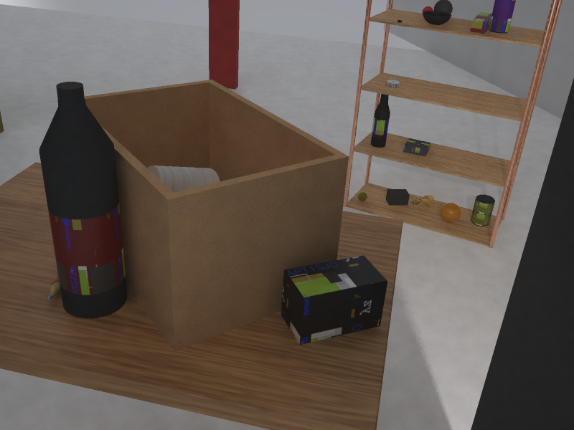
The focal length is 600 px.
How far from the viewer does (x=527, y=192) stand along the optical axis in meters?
2.723

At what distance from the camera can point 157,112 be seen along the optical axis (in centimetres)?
102.0

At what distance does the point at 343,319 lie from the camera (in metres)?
0.803

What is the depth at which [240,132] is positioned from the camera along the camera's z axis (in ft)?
3.281

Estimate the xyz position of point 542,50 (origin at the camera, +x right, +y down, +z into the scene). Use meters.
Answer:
(0.812, -0.524, 1.916)

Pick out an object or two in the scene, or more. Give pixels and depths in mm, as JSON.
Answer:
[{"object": "bottle", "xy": [83, 208], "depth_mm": 737}, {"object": "box", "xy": [332, 299], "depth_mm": 777}]

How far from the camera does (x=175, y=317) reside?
2.447 ft

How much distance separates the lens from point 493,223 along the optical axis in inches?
95.78

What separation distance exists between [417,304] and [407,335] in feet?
0.529

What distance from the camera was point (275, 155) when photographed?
925 millimetres

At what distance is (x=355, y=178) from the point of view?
2752mm

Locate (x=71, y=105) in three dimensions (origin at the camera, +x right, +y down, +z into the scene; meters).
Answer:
(-0.251, -0.128, 0.702)

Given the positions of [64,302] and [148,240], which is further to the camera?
[64,302]

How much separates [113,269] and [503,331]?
29.55 inches

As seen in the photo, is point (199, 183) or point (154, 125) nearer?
point (199, 183)

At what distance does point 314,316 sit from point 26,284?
0.426m

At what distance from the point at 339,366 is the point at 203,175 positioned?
0.373 m

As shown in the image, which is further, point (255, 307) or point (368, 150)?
point (368, 150)
